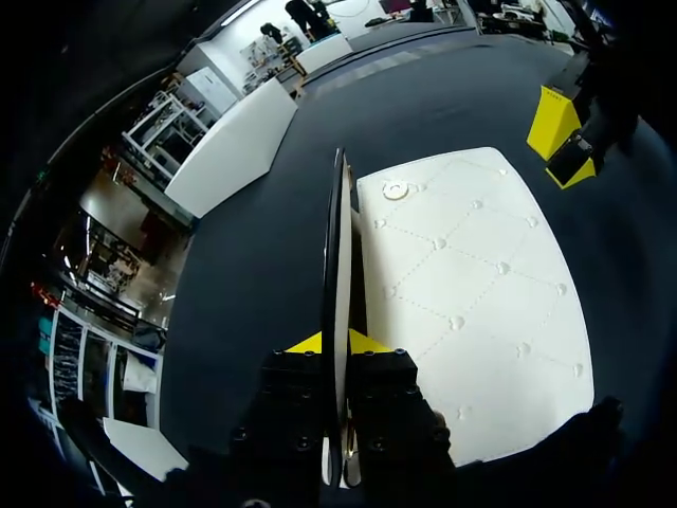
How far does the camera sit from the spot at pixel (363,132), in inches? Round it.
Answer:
13 in
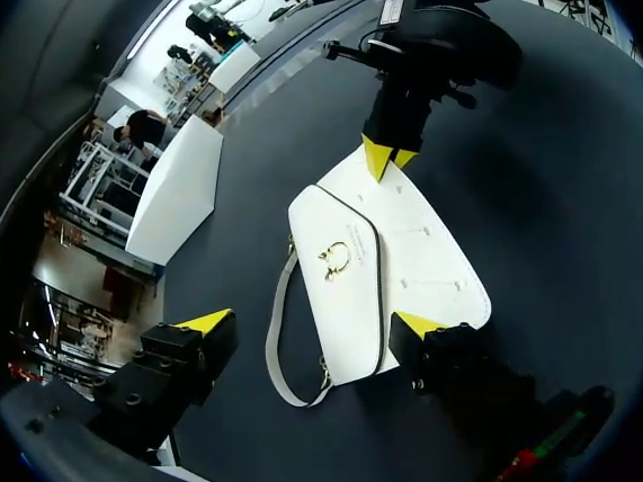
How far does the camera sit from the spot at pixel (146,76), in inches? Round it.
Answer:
126 in
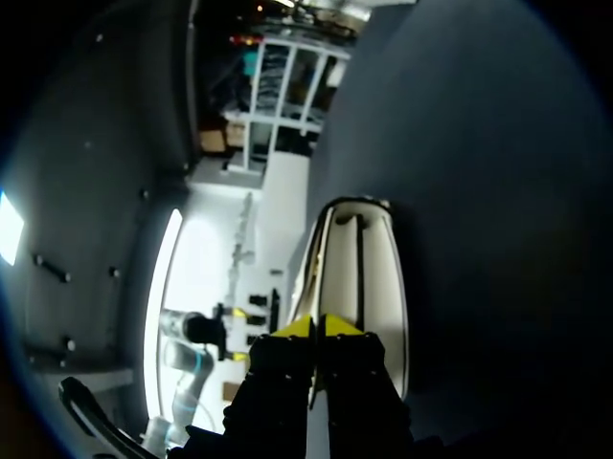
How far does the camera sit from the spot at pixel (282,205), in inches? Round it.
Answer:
24 in
